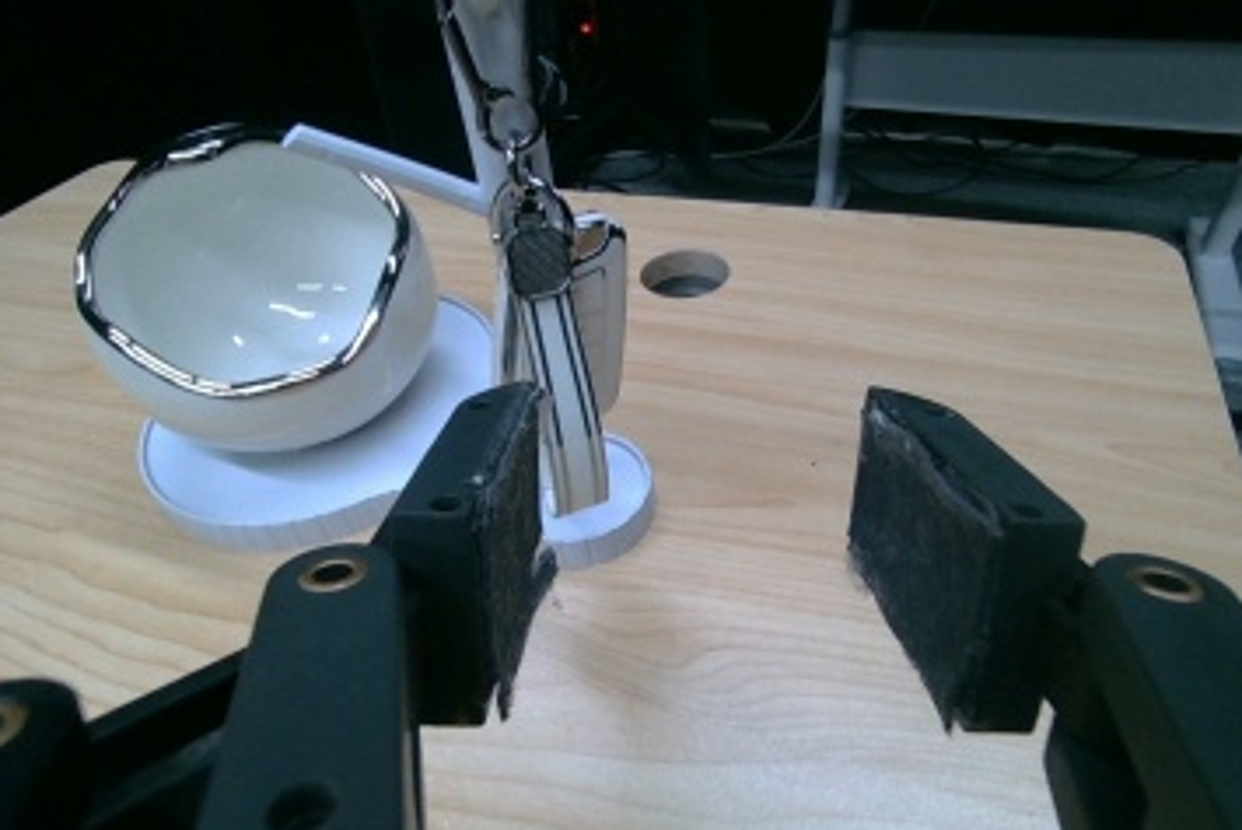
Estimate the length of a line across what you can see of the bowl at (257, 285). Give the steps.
True span: about 13.1 cm
Opposite edges: (136, 168), (378, 410)
Apparent span = sqrt((378 - 136)^2 + (410 - 168)^2) = 342 px
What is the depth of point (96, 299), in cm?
28.3
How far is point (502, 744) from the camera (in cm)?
23.7
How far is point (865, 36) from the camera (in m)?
1.430
